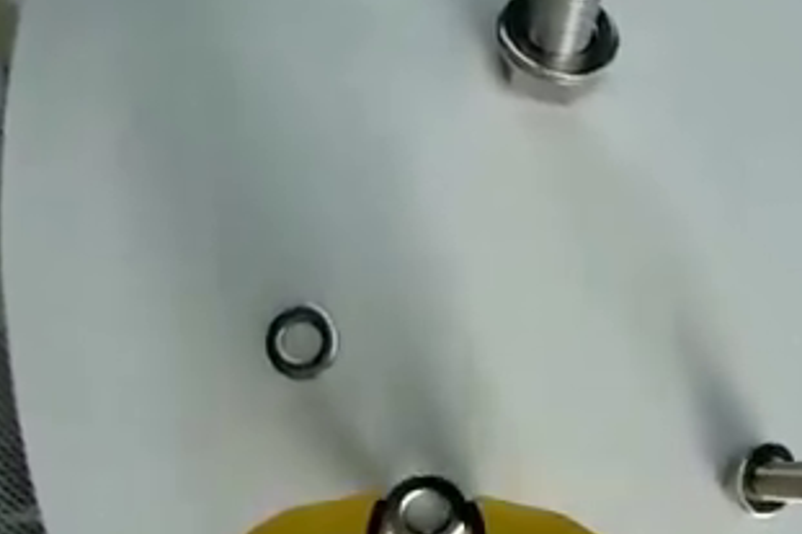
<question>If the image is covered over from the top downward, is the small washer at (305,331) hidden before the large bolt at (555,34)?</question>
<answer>No</answer>
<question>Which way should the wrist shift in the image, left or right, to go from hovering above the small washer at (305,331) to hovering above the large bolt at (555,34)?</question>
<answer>Right</answer>
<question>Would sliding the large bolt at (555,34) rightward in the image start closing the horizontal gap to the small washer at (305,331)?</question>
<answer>No</answer>
